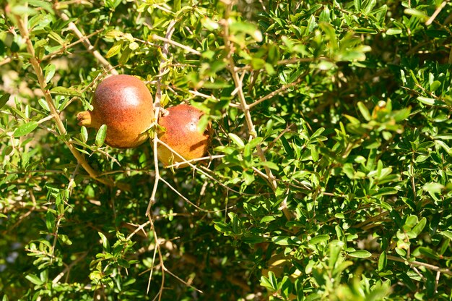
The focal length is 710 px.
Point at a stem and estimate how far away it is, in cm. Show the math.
Location: (242, 98)
Endpoints: (228, 6), (284, 214)
Size in the image = √((284 − 228)² + (214 − 6)²) = 215 px
Actual size ≈ 18.6 cm
Depth = focal length × actual size ÷ size in the image = 710 × 18.6 ÷ 215 = 61.4 cm
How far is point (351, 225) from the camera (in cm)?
72.2
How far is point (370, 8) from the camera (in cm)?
74.7
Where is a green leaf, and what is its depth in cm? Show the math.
Location: (65, 91)
Endpoints: (50, 90), (80, 93)
Size in the image = √((80 − 50)² + (93 − 90)²) = 30 px
Actual size ≈ 2.9 cm
Depth = focal length × actual size ÷ size in the image = 710 × 2.9 ÷ 30 = 68.6 cm
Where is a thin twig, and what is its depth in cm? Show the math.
Location: (53, 108)
Endpoints: (16, 16), (108, 185)
Size in the image = √((108 − 16)² + (185 − 16)²) = 192 px
Actual size ≈ 18.5 cm
Depth = focal length × actual size ÷ size in the image = 710 × 18.5 ÷ 192 = 68.4 cm
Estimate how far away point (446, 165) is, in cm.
69.3
